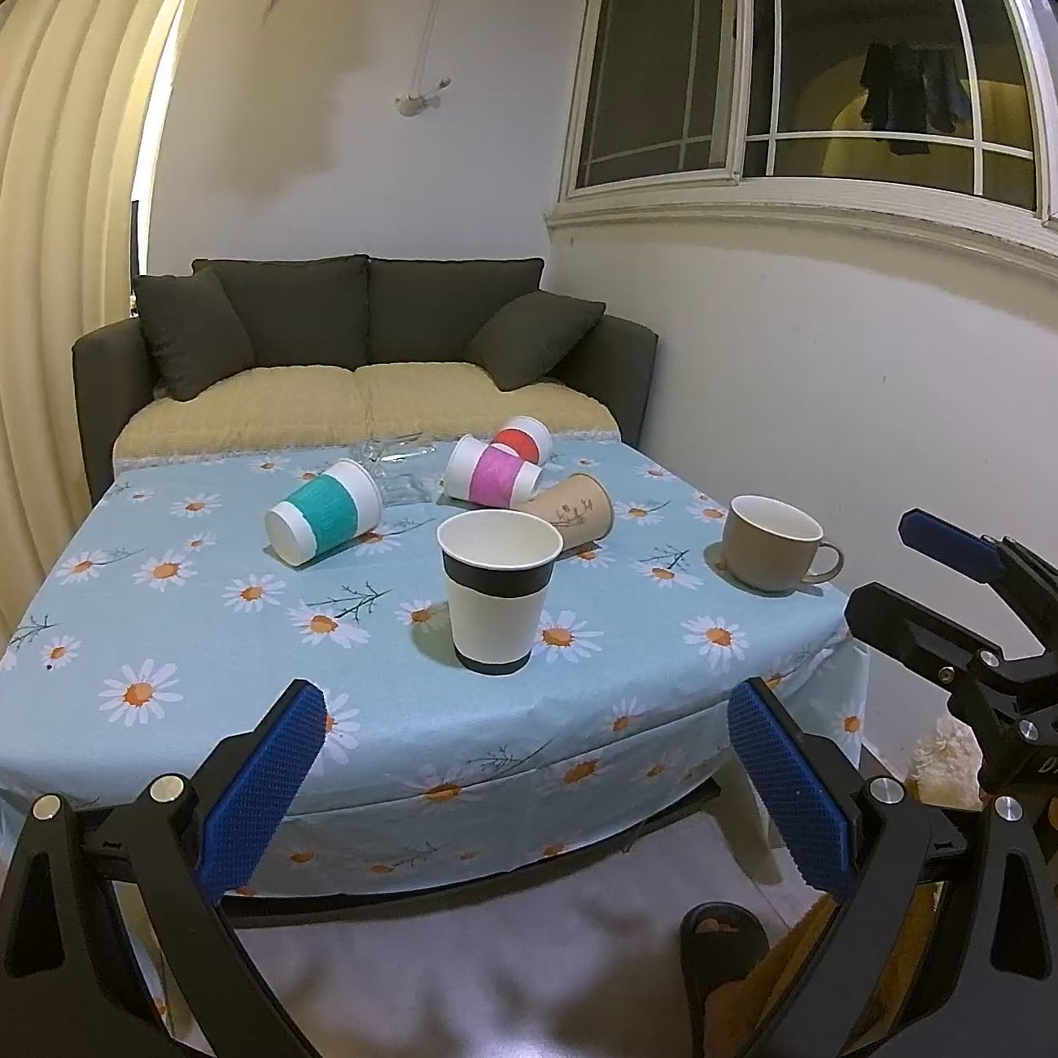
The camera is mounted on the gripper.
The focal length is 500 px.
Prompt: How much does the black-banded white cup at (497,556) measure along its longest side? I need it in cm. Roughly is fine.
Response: ~11 centimetres.

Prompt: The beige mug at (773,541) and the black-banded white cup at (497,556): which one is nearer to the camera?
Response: The black-banded white cup.

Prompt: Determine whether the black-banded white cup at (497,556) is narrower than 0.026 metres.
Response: No.

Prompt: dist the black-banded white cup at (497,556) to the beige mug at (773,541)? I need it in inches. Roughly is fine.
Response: ~11 inches.

